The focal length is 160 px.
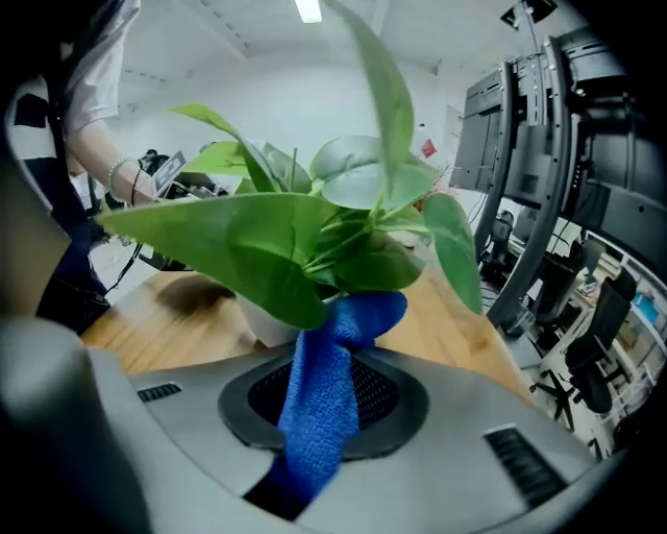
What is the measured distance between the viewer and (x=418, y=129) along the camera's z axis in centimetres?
101.9

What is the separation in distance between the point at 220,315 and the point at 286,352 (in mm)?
140

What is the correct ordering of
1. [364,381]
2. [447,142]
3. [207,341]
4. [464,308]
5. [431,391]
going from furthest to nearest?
[447,142], [464,308], [207,341], [364,381], [431,391]

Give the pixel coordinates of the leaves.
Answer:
(314, 220)

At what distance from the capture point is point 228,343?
0.452 feet

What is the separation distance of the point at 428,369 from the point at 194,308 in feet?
0.82

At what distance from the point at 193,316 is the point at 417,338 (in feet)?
0.93

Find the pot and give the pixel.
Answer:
(266, 318)

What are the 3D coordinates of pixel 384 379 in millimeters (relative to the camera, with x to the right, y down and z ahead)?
(24, 53, 63)

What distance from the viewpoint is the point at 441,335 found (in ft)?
0.58

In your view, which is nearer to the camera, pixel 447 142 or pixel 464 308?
pixel 464 308

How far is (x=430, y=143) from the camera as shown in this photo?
106.2cm

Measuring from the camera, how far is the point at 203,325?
14.7 cm

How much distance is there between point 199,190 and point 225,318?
0.16 metres

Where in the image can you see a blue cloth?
[331, 402]

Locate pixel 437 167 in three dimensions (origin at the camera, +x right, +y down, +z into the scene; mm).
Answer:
(982, -930, 1161)

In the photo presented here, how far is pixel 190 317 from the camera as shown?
151 mm

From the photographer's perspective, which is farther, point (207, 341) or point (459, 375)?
point (207, 341)

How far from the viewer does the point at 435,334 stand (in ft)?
0.59

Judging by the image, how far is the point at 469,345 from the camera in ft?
0.53
